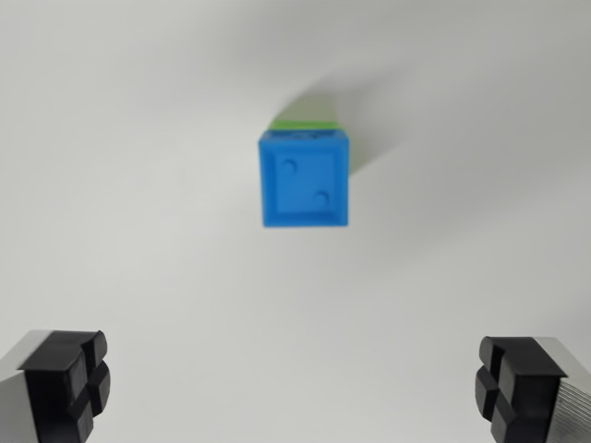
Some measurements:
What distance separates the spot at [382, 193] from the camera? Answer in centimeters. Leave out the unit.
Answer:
39.1
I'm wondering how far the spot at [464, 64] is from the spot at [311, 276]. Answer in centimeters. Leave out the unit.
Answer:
21.2
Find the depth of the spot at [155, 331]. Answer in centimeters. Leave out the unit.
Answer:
43.2
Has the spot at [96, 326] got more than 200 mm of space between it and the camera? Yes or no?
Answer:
Yes
